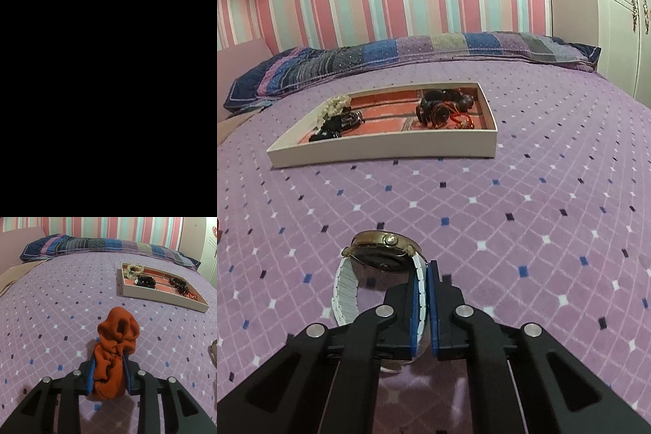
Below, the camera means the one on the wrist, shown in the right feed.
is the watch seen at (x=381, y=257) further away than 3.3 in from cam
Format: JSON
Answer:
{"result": true}
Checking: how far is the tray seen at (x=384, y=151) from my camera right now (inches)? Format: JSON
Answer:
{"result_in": 9.9}
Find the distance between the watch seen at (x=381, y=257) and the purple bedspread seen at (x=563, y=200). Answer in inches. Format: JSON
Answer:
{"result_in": 6.8}
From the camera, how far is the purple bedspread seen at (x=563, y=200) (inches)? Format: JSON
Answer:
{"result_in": 7.4}
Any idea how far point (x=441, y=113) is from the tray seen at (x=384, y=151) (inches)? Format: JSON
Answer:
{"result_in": 4.4}
